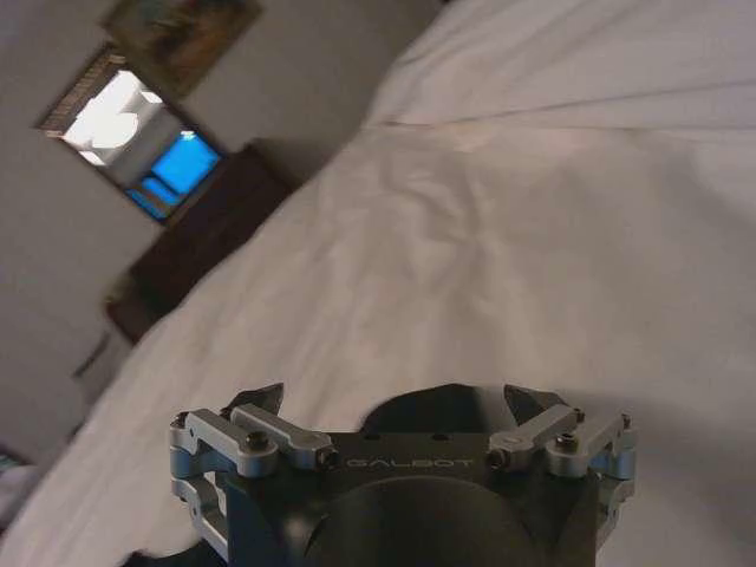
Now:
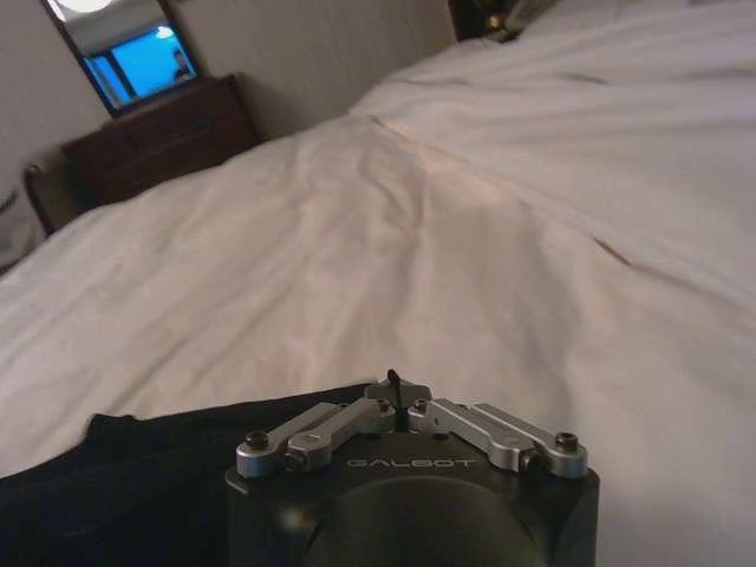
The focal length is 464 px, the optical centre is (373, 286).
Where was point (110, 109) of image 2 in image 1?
[160, 220]
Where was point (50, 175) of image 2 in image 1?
[126, 300]
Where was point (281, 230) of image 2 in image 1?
[312, 292]
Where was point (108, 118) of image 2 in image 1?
[160, 229]
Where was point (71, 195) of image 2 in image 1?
[151, 311]
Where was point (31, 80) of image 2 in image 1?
[89, 223]
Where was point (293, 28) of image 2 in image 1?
[290, 76]
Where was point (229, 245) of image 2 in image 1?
[260, 331]
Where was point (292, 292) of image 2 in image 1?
[334, 382]
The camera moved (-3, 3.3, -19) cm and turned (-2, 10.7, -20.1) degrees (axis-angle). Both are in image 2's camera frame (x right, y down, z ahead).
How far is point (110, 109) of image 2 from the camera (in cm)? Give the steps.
Same point in image 1: (160, 220)
Lens distortion: small
With the camera's turn undone = (160, 220) rotated by (2, -10.7, 20.1) degrees = (88, 102)
Shift in x = 88 - 110 = -22 px
Pixels from centre = 88 - 373 = -285 px
Depth = (focal length × move right - pixels from centre × move ahead) / shift = (464 × (-3) - (-285) × (-19)) / (-22) = (-1392 - 5415) / (-22) = -6807 / (-22) = 309.4 cm
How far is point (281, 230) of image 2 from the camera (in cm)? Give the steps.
Same point in image 1: (312, 292)
Lens distortion: small
With the camera's turn undone = (312, 292) rotated by (2, -10.7, 20.1) degrees = (227, 238)
Shift in x = 227 - 281 = -54 px
Pixels from centre = 227 - 373 = -146 px
Depth = (focal length × move right - pixels from centre × move ahead) / shift = (464 × (-3) - (-146) × (-19)) / (-54) = (-1392 - 2774) / (-54) = -4166 / (-54) = 77.1 cm
